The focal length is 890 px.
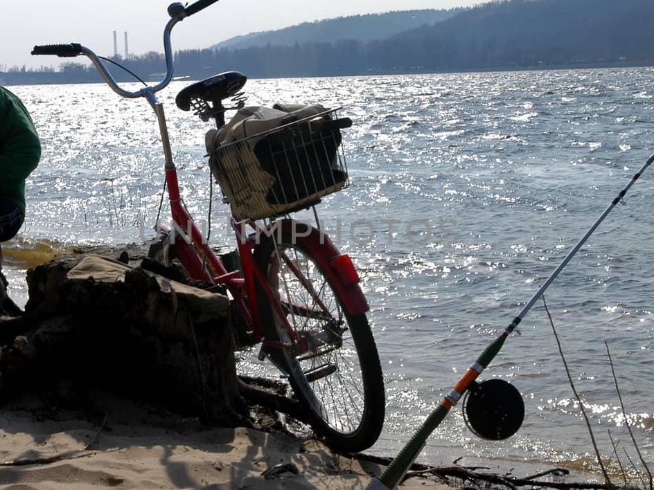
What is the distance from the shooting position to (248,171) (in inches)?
138

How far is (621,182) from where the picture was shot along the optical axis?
15510mm

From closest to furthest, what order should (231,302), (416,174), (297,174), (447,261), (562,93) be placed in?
(297,174) < (231,302) < (447,261) < (416,174) < (562,93)

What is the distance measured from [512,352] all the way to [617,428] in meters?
1.23

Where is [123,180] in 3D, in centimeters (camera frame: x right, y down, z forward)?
(-425, -134, 1845)

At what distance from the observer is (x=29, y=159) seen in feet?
17.8

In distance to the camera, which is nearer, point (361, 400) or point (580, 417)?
point (361, 400)

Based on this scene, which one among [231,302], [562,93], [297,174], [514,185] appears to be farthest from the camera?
[562,93]

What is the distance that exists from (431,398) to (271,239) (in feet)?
5.42

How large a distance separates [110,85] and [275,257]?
131 cm

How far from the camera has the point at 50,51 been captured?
14.9ft

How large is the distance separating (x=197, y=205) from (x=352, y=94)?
5586 cm

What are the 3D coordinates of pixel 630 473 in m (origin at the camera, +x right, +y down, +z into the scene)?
(1.36, 1.03, 4.07)

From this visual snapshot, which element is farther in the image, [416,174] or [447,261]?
[416,174]

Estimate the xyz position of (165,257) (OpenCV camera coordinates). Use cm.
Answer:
(-82, 6, 452)

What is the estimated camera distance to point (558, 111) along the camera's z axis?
36.8m

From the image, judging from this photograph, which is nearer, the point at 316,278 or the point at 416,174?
the point at 316,278

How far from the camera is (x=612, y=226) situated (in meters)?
10.8

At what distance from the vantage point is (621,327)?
6.48 metres

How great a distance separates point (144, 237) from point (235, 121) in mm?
7921

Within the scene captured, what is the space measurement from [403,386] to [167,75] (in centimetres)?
225

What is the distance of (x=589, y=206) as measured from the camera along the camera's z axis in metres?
12.8

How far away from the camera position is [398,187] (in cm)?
1626
